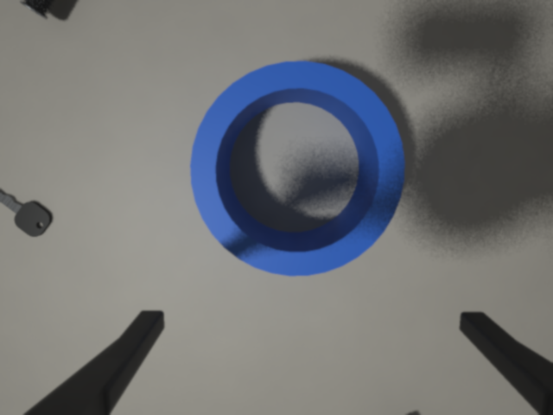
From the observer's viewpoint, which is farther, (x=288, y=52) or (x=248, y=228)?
(x=288, y=52)

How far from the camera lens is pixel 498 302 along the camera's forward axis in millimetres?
236

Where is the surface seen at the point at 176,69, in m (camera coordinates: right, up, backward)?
(-0.057, 0.079, -0.220)

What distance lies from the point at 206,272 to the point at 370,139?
0.410 feet

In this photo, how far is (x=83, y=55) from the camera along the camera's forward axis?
0.220 m

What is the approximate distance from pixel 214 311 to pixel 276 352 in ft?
0.152

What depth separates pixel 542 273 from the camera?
233 millimetres

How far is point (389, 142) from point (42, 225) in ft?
0.666

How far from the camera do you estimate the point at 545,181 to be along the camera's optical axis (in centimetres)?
22.5

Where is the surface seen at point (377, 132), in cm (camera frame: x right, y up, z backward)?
(4.6, 3.4, -17.6)

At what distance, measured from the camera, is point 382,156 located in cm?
17.7

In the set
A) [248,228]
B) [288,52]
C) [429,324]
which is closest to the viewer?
[248,228]

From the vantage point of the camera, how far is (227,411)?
24.8 cm

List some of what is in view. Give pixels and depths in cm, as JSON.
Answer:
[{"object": "key", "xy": [28, 215], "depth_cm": 23.0}]

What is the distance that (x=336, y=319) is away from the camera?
0.239 meters

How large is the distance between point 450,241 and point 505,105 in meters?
0.084

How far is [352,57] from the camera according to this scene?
218 millimetres

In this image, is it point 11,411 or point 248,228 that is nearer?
point 248,228
